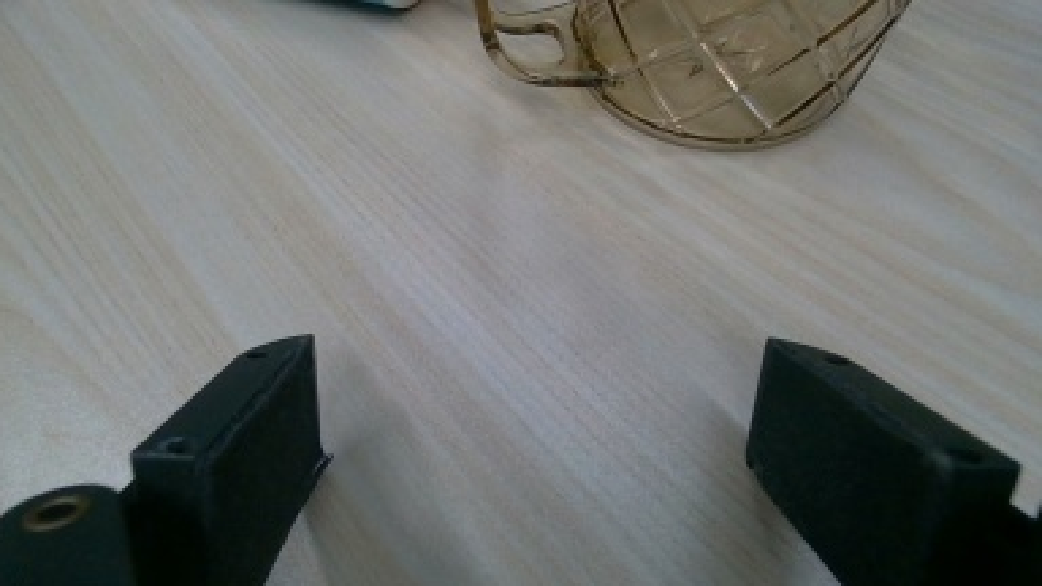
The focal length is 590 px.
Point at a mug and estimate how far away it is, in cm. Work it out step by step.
Position in the image: (723, 74)
Endpoints: (511, 74), (861, 74)
Span in the image = 861 − 511 = 350 px
Actual span ≈ 7.8 cm
Distance from the camera = focal length × actual span / span in the image = 590 × 7.8 / 350 = 13.1 cm
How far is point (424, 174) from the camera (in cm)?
14.1
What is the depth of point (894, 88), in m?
0.15
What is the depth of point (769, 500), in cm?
10.2
